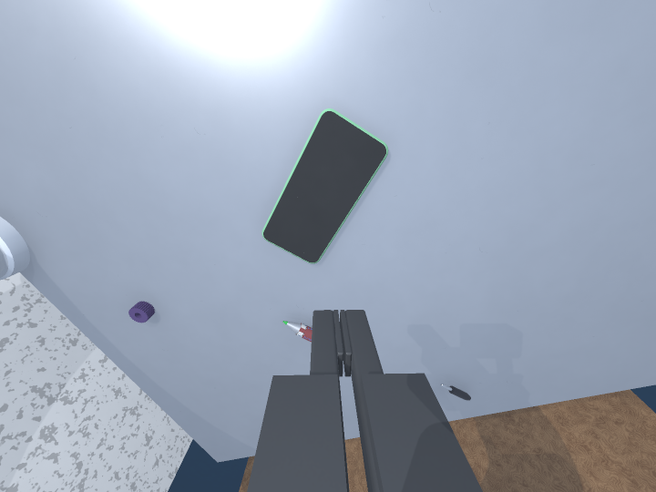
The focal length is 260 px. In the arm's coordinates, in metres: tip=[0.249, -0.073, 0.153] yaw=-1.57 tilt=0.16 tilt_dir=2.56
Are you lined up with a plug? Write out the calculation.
Plug: pixel (457, 392)
Where the gripper would land: (342, 216)
Gap right in the picture ≈ 0.171 m
Gap up in the picture ≈ -0.254 m
Picture right, in the arm's axes = (cos(yaw), sin(yaw)) = (cos(-1.57), sin(-1.57)) = (0.001, -1.000)
Picture up, in the arm's axes = (-sin(yaw), cos(yaw)) = (1.000, 0.001)
Move = gap right * picture right + gap up * picture up = 0.171 * (0.001, -1.000) + (-0.254) * (1.000, 0.001) = (-0.254, -0.171) m
Goal = tip + move = (0.249, -0.073) + (-0.254, -0.171) = (-0.005, -0.244) m
Distance to move = sqrt((-0.254)^2 + (-0.171)^2) = 0.306 m
Lined up (within 0.02 m)? 0.306 >= 0.02, so no
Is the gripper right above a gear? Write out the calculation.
Gear: pixel (141, 312)
Where the gripper would land: (342, 216)
Gap right in the picture ≈ -0.251 m
Gap up in the picture ≈ -0.133 m
Picture right, in the arm's axes = (cos(yaw), sin(yaw)) = (cos(-1.57), sin(-1.57)) = (0.001, -1.000)
Picture up, in the arm's axes = (-sin(yaw), cos(yaw)) = (1.000, 0.001)
Move = gap right * picture right + gap up * picture up = -0.251 * (0.001, -1.000) + (-0.133) * (1.000, 0.001) = (-0.133, 0.251) m
Goal = tip + move = (0.249, -0.073) + (-0.133, 0.251) = (0.116, 0.178) m
Distance to move = sqrt((-0.133)^2 + 0.251^2) = 0.284 m
Lined up (within 0.02 m)? 0.284 >= 0.02, so no
